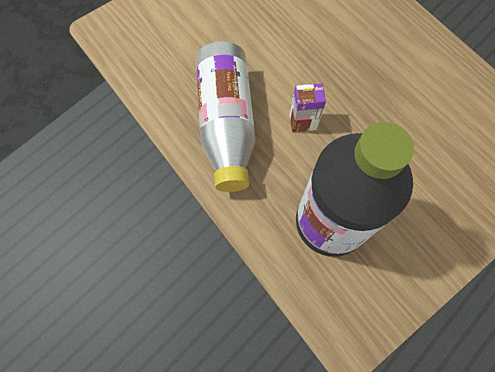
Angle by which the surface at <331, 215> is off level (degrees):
89
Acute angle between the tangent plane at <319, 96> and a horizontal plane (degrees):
0
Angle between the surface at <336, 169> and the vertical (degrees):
32
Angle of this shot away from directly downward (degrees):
20
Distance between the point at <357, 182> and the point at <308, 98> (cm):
13.7
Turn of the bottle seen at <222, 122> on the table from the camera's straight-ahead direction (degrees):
6
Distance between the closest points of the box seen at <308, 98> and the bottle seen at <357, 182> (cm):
6.1
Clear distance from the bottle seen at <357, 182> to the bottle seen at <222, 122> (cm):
4.8
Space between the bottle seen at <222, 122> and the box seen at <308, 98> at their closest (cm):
3.9
